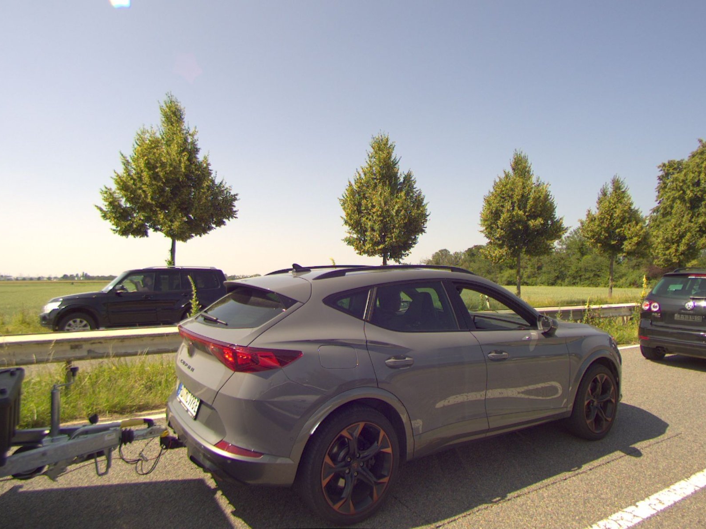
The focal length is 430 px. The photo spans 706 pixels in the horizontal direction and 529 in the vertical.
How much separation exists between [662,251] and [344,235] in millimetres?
38599

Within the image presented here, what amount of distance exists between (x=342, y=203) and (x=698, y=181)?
46.2 m

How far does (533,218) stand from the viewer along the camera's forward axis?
30.7 meters

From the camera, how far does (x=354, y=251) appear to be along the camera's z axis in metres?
24.6

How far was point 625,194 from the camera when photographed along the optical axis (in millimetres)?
37848

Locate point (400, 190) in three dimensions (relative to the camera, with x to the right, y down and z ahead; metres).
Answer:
(2.59, -3.94, 24.34)

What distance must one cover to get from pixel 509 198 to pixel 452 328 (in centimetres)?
3145

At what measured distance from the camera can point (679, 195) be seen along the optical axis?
2032 inches

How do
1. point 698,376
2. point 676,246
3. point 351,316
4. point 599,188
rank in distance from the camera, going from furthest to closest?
point 676,246, point 599,188, point 698,376, point 351,316

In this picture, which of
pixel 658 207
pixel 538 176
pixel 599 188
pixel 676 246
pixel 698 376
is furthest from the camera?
pixel 658 207

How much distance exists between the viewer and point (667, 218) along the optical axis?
46177mm

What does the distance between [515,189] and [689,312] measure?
84.3 ft

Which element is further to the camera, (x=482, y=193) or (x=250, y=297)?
(x=482, y=193)

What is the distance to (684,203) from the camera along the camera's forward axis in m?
51.1

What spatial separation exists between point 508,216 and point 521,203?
1.27 meters

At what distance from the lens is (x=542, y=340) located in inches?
145

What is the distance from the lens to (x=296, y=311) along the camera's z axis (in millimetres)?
2637

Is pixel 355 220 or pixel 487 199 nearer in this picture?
pixel 355 220

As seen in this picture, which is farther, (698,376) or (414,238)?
(414,238)

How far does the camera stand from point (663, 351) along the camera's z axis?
8.40 meters

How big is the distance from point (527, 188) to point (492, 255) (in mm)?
5186

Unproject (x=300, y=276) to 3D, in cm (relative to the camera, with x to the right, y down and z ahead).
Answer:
(-36, 8, 293)

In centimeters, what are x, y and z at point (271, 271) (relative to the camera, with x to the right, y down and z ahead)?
(-67, 6, 350)
